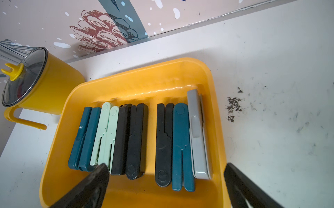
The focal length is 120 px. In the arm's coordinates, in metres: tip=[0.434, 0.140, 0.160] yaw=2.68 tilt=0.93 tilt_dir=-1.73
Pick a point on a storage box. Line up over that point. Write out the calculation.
Storage box: at (145, 77)
Spot straight below the gripper: (191, 163)
Offset right in the picture ≈ -0.084 m
Offset up in the picture ≈ 0.158 m
Picture right, in the arm's axes = (cos(yaw), sin(yaw)) = (cos(2.68), sin(2.68)) = (-0.895, 0.445)
Picture up, in the arm's axes = (-sin(yaw), cos(yaw)) = (-0.445, -0.895)
Move = offset right × picture right + offset up × picture up = -0.084 × (-0.895, 0.445) + 0.158 × (-0.445, -0.895) = (0.005, -0.179) m
Goal = tip + move = (0.434, 0.140) + (0.005, -0.179) = (0.439, -0.039) m
Distance to move = √(0.005² + (-0.179)²) = 0.179 m
Lined up already (within 0.02 m)? 0.179 ≥ 0.02, so no
